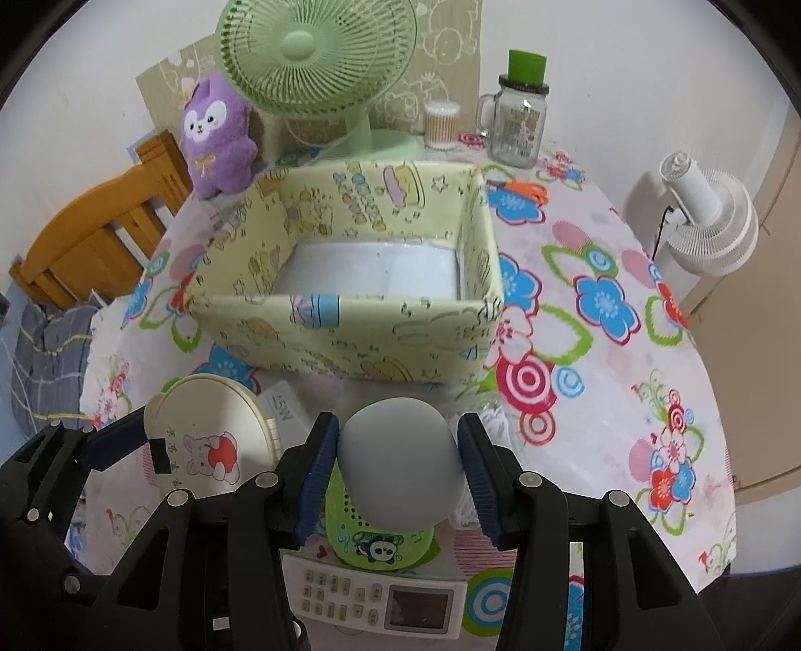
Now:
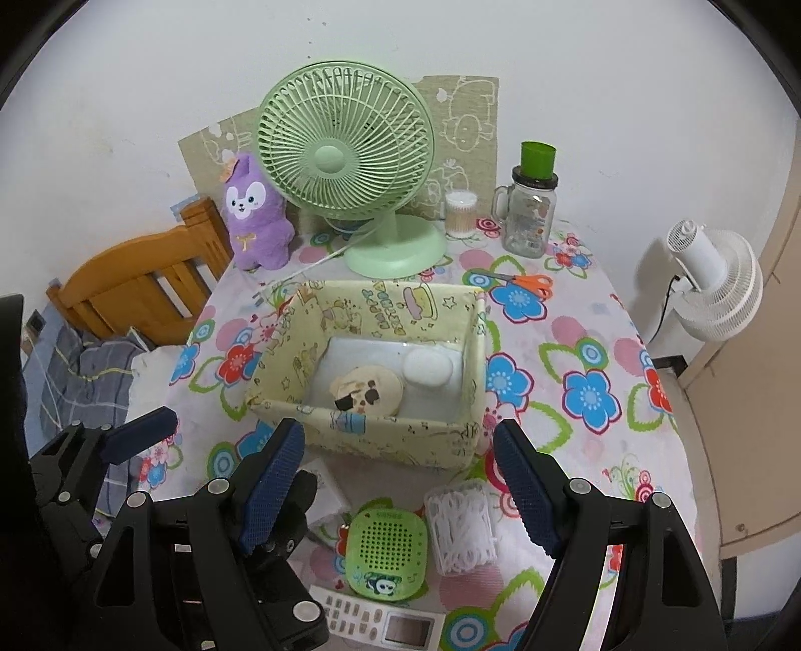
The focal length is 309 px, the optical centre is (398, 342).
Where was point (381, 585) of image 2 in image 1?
[376, 549]
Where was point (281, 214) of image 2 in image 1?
[243, 132]
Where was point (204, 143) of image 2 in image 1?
[162, 74]
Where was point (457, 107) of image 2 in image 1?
[438, 21]
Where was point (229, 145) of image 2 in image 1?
[189, 72]
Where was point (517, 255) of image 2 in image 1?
[505, 165]
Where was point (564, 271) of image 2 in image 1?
[558, 182]
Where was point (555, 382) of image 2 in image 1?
[566, 286]
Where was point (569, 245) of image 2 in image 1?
[560, 161]
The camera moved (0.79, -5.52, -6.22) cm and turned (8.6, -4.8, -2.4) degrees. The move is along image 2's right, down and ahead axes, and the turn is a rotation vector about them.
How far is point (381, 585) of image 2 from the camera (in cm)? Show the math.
In image 1: (376, 549)
Lens distortion: too large to triangulate
Depth ≈ 21.0 cm
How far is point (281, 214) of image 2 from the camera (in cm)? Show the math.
In image 1: (243, 132)
Lens distortion: too large to triangulate
Depth ≈ 48.3 cm
